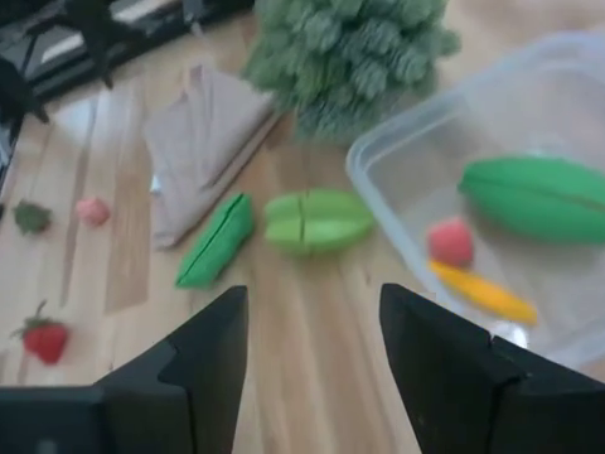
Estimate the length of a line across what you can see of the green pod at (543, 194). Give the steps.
Physical size ≈ 4.7 cm
Edges: (533, 238), (552, 158)
Apparent size = √((552 - 533)² + (238 - 158)²) = 82 px
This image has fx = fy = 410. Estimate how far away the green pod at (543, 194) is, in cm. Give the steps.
Distance = focal length · physical size / apparent size = 410 · 4.7 / 82 = 23.5 cm
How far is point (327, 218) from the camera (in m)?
0.288
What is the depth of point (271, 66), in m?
0.285
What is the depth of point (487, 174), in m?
0.254
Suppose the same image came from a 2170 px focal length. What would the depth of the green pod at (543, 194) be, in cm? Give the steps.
Distance = focal length · physical size / apparent size = 2170 · 4.7 / 82 = 124.4 cm
